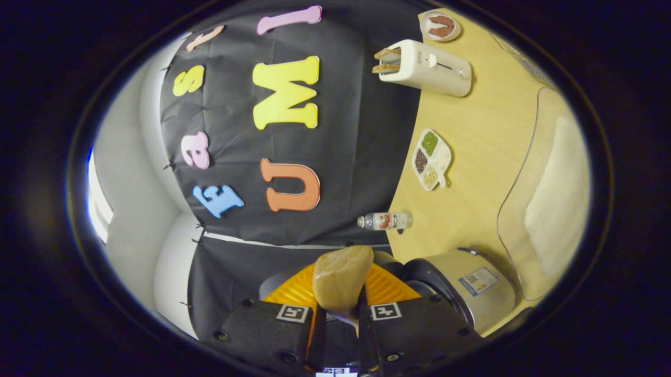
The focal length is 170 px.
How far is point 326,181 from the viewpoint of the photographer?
0.806 metres

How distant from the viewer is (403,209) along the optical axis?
67.1 centimetres

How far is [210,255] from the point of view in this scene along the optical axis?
0.951 m

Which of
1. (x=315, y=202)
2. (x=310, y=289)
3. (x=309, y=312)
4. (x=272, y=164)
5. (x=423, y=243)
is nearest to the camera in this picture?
(x=309, y=312)

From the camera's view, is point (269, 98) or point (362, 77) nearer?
point (362, 77)

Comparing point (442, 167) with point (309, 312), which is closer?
point (309, 312)

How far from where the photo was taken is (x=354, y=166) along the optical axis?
0.753 meters

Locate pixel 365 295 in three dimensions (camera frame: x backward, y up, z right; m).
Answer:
(-0.080, -0.068, 0.016)

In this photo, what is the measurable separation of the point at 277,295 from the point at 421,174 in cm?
54.4

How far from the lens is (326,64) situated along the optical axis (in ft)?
1.534

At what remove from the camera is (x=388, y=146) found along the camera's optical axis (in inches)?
26.89

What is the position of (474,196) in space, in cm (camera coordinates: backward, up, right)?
(-28.1, -1.0, 29.7)

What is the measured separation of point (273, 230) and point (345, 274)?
1.008 meters

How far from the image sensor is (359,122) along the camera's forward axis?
0.629 metres

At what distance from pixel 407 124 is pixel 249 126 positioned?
697 mm

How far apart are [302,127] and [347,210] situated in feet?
1.704

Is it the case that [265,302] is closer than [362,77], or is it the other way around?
[265,302]

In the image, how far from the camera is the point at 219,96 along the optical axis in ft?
1.742

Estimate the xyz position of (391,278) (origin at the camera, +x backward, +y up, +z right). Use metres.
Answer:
(-0.097, -0.067, 0.037)

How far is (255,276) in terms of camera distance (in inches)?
36.14

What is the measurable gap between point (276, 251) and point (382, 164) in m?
0.814

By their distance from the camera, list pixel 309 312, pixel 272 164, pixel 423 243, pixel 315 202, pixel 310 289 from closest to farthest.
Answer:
pixel 309 312, pixel 310 289, pixel 423 243, pixel 272 164, pixel 315 202

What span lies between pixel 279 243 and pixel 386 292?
1.073 meters
